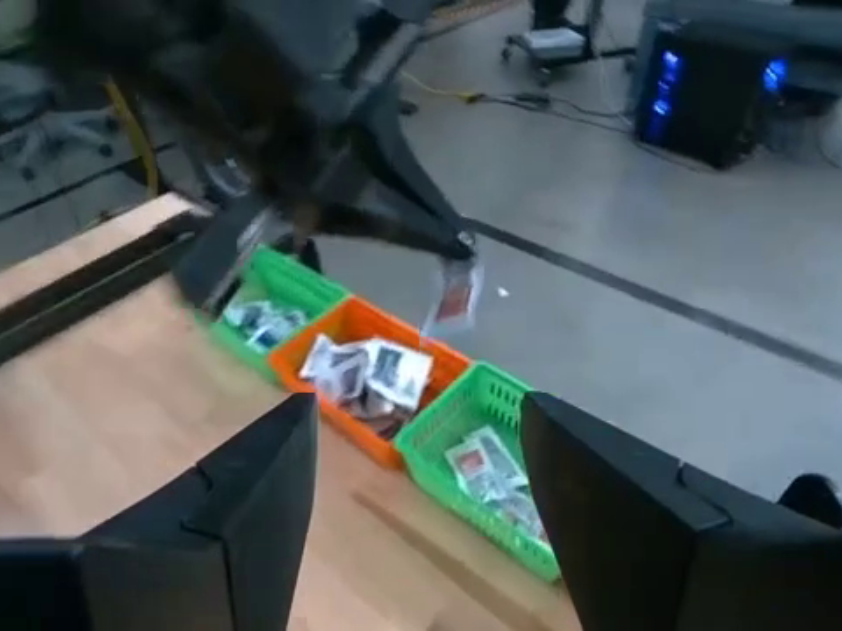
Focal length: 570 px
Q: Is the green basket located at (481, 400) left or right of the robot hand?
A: right
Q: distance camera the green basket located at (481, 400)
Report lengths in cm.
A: 49.2 cm
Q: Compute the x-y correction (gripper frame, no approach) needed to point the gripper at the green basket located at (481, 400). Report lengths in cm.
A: right by 8.2 cm and down by 18.6 cm
